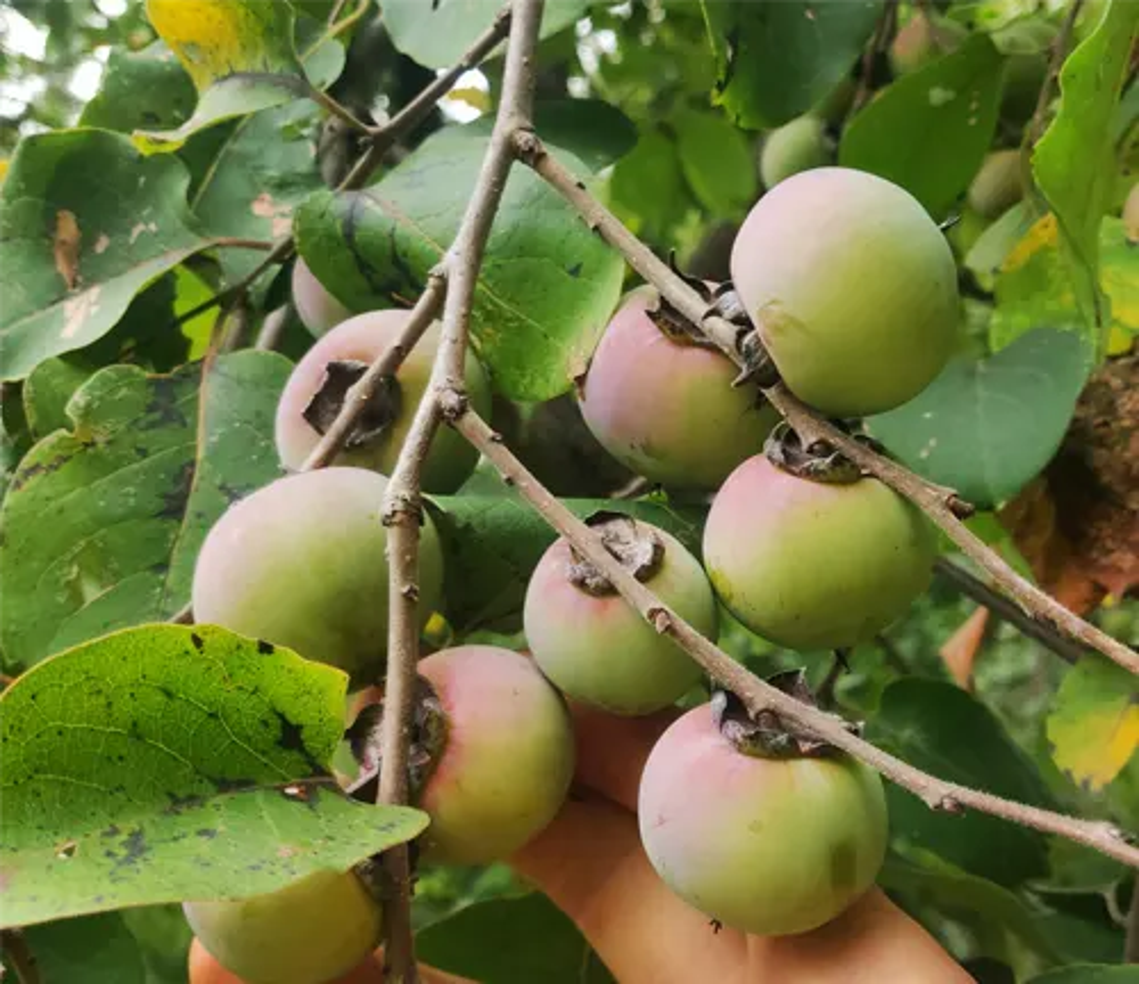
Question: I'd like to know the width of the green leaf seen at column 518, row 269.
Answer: 45 millimetres

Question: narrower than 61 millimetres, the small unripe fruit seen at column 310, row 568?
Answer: Yes

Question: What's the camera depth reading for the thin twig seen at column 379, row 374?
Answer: 382 millimetres

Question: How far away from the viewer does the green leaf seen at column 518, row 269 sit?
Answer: 412 millimetres

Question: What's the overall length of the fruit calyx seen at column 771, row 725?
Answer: 26 millimetres

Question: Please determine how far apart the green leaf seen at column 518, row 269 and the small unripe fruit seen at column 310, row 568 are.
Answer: 88 millimetres

